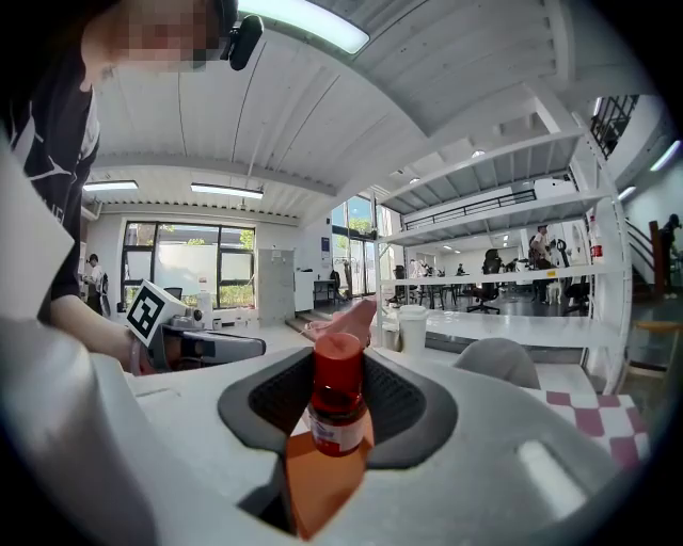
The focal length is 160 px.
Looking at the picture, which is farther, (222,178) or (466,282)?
(222,178)

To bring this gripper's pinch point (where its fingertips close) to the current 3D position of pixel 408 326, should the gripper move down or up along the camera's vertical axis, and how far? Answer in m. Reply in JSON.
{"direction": "down", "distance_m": 0.109}

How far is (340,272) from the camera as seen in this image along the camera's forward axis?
5.458 m

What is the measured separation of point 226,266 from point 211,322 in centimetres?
148.3

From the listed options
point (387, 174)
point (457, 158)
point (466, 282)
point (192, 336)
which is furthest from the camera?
point (457, 158)

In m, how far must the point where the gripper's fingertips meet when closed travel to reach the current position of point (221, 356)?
0.162

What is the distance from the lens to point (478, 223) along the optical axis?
1025mm

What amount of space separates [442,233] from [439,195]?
0.437 metres

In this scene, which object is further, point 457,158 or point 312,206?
point 457,158

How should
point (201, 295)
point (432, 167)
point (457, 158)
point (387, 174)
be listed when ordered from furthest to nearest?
point (432, 167) → point (457, 158) → point (201, 295) → point (387, 174)

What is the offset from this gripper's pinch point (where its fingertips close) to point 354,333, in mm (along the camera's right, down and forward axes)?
(173, 596, 1457)

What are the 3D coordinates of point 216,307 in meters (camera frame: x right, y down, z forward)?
(-3.086, 0.977, 3.468)

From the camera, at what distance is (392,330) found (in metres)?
1.887

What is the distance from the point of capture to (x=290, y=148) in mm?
1915

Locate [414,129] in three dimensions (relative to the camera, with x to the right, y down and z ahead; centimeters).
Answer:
(88.0, -161.3, 142.0)

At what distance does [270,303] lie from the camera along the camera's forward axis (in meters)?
3.605

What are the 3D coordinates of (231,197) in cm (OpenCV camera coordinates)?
(-235.3, -156.7, 300.6)

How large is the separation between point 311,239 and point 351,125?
11.440ft

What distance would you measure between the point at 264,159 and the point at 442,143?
2.451 meters

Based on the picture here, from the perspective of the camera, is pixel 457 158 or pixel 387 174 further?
pixel 457 158

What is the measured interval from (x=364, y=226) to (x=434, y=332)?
5.773 metres

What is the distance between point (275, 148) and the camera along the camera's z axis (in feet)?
6.139

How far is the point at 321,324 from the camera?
5.558ft

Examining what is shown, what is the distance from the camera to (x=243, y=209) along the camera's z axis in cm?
365.7

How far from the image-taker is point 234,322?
3344 mm

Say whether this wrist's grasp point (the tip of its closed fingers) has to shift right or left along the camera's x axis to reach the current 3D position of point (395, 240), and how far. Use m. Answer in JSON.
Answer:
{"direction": "right", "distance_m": 0.573}

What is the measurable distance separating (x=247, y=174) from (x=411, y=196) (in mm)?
2358
